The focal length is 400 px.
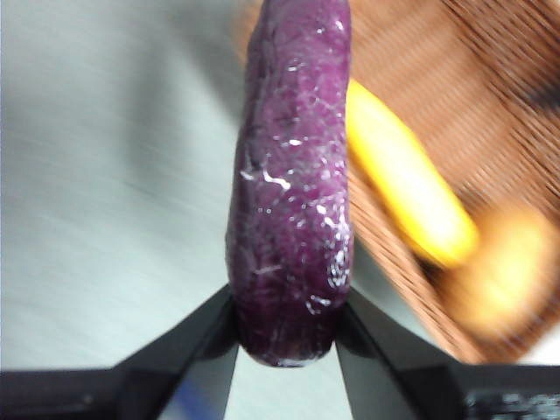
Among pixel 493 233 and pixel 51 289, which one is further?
pixel 493 233

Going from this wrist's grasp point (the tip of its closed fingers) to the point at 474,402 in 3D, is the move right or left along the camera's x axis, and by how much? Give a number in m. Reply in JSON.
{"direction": "right", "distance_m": 0.025}

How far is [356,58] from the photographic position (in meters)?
0.30

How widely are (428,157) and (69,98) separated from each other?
0.820ft

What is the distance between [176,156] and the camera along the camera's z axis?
0.883 ft

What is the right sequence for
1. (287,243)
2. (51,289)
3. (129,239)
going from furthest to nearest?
(129,239)
(51,289)
(287,243)

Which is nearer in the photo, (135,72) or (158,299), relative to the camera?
(158,299)

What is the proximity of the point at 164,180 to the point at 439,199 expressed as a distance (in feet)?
0.60

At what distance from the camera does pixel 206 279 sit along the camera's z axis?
0.864 feet

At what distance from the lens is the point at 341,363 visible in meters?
0.12

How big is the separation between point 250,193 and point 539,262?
25.1 centimetres

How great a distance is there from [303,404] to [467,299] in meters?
0.14

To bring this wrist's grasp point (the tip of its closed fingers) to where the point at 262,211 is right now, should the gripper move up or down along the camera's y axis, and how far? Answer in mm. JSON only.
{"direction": "up", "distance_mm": 27}

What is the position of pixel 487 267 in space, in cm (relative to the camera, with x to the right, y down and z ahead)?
(13.4, 3.8, 26.7)

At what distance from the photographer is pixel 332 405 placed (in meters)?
0.29

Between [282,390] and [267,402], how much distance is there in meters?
0.01

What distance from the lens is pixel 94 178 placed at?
24.2cm

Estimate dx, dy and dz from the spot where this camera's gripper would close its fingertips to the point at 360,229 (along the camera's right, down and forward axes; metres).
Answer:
(0.046, -0.015, 0.114)

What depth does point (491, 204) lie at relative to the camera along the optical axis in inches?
12.54

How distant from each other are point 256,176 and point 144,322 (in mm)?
181

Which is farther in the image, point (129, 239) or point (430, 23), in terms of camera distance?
point (430, 23)

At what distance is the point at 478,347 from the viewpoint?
0.908ft

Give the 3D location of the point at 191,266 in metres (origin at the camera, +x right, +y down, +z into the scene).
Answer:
(-0.062, 0.037, 0.260)

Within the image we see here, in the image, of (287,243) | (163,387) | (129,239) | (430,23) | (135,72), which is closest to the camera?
(163,387)

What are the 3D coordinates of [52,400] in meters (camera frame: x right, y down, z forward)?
(-0.031, 0.025, 0.052)

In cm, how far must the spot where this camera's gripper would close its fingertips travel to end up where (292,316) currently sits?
3.3

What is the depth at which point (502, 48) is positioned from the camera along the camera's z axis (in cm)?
31.8
